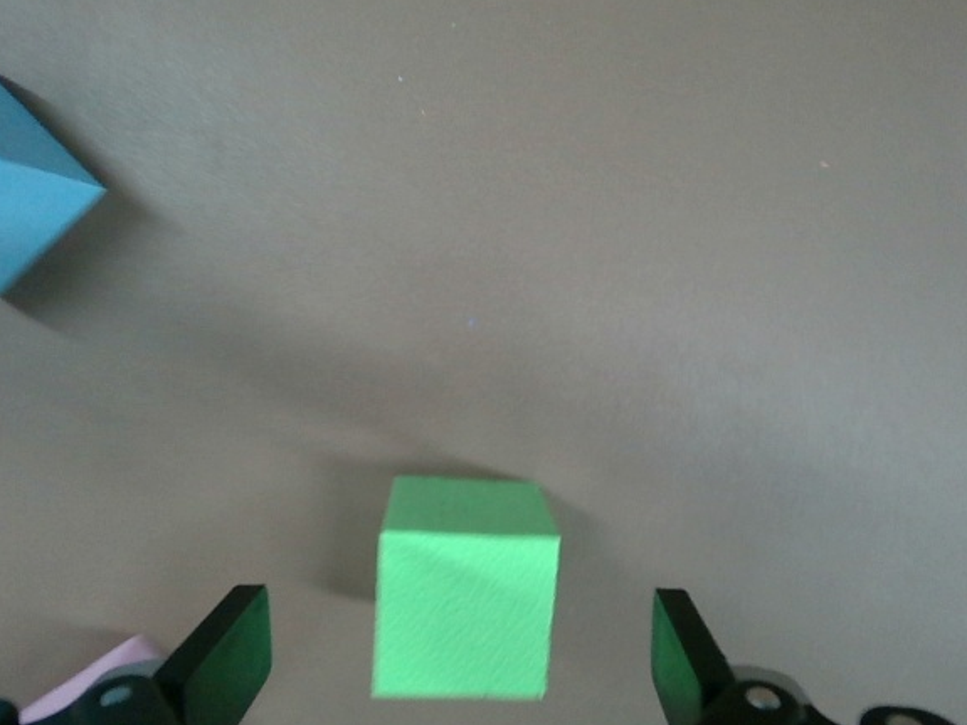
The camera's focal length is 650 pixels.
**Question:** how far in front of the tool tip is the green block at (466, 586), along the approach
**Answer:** 53 mm

